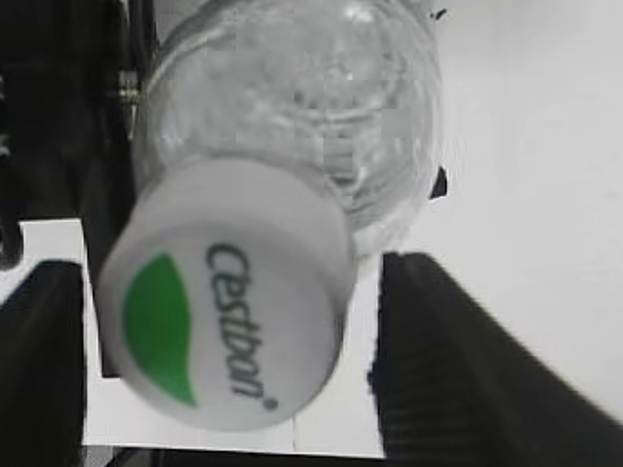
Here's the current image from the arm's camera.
Operator: Relative to the bottle seen at (x=286, y=122), is the gripper on the left side? Reply YES or NO.
Robot: YES
Operator: On screen, must the bottle seen at (x=286, y=122) move down or up to reach the white cap seen at (x=229, y=275)?
Robot: down
Operator: Along the camera's depth axis, is the bottle seen at (x=286, y=122) closer or farther than the white cap seen at (x=229, y=275)?
Robot: farther
